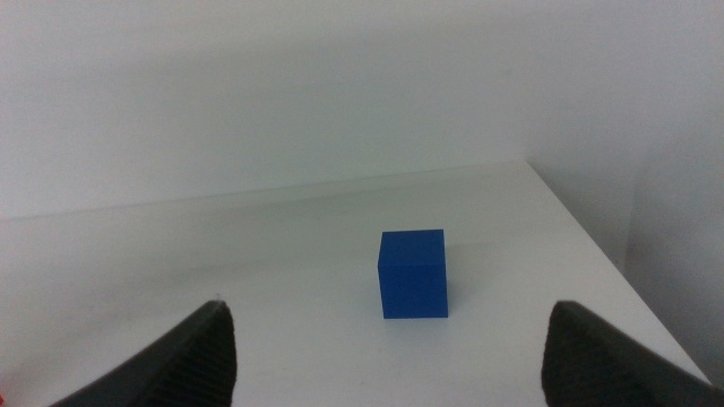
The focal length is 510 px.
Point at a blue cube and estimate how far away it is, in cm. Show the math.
Position in the image: (413, 275)
Edge pixels: (410, 231), (414, 318)
Apparent size = √((414 - 410)² + (318 - 231)²) = 87 px
Actual size ≈ 6.7 cm
Distance = focal length × actual size / apparent size = 510 × 6.7 / 87 = 39.3 cm
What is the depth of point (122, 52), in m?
0.562
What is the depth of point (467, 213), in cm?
53.7
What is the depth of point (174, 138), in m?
0.611
